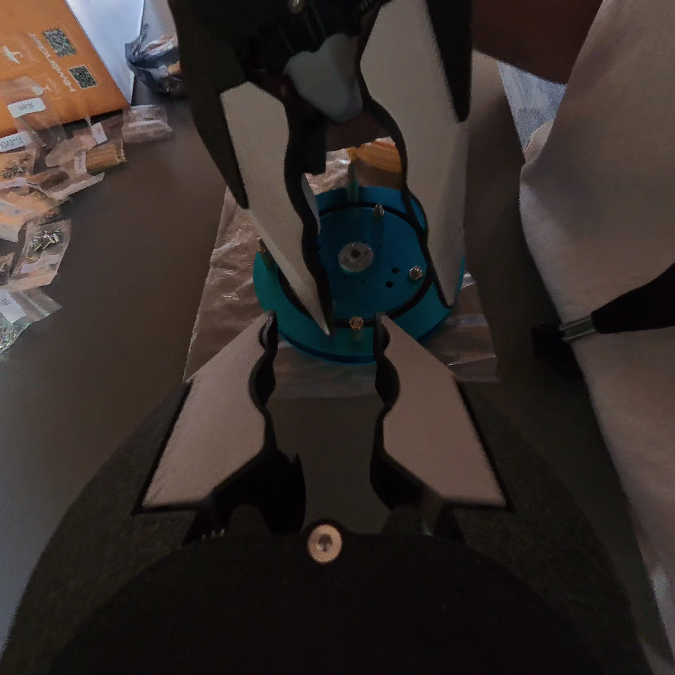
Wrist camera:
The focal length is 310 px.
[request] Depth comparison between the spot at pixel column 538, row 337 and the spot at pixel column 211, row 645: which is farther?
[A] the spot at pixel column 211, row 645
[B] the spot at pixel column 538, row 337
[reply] [B]
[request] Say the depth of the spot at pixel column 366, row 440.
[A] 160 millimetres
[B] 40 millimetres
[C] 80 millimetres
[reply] [A]
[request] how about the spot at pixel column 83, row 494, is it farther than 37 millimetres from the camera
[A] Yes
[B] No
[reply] [A]
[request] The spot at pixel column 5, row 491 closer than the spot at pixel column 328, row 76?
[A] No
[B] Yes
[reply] [A]
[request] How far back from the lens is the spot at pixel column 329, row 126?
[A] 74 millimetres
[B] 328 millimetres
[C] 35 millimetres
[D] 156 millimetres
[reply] [D]
